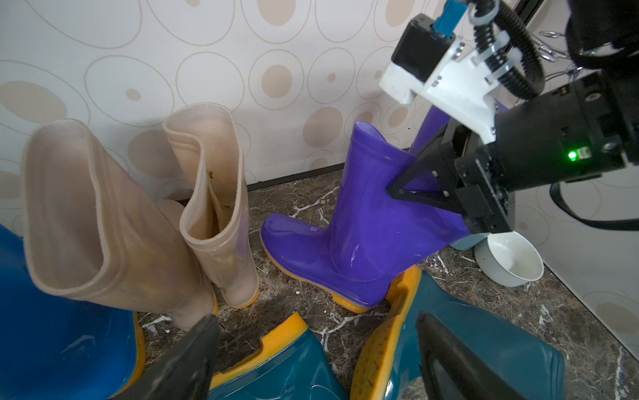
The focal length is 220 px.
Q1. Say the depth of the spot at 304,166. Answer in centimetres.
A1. 60.0 centimetres.

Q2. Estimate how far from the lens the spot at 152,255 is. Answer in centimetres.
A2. 18.8 centimetres.

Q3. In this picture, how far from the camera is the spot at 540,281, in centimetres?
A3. 47.8 centimetres.

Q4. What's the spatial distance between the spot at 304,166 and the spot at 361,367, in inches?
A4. 16.8 inches.

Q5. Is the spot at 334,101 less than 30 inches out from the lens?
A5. Yes.

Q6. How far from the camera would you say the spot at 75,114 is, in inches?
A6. 12.8 inches.

